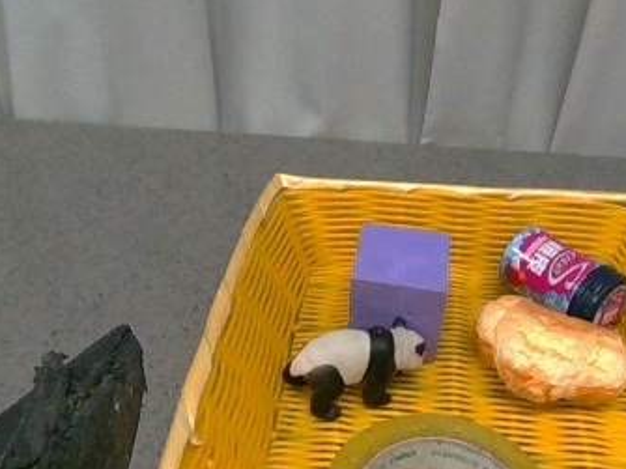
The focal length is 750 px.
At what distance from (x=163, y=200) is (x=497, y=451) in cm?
38.1

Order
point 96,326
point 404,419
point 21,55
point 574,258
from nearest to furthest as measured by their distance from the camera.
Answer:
point 404,419, point 574,258, point 96,326, point 21,55

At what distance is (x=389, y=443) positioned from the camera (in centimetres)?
36.3

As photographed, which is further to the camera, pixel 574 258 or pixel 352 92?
pixel 352 92

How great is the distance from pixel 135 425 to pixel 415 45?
0.619 m

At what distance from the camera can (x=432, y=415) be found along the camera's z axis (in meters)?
0.377

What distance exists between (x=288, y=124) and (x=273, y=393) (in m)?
0.353

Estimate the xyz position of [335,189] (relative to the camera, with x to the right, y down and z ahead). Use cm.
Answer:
(1.7, -3.3, 54.6)

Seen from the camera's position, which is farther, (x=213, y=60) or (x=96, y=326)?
(x=213, y=60)

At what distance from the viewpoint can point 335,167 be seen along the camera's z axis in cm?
68.8

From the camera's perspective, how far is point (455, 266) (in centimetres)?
55.1

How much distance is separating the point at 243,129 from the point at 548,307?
1.256 ft

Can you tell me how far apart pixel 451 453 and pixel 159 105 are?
485mm

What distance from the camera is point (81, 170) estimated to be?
0.686 metres

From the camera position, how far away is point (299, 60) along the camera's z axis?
695mm

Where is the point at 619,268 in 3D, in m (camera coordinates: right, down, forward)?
(0.221, 0.024, 0.522)

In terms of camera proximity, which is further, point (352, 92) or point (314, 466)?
point (352, 92)

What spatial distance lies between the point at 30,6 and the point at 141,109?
13.2 cm

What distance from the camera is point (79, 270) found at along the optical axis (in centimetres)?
57.0

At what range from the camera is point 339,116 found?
0.720 metres

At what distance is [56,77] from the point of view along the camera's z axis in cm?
73.4

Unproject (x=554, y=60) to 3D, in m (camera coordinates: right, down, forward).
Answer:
(0.220, -0.159, 0.660)

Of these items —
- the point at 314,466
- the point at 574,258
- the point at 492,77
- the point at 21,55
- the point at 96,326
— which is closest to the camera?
the point at 314,466
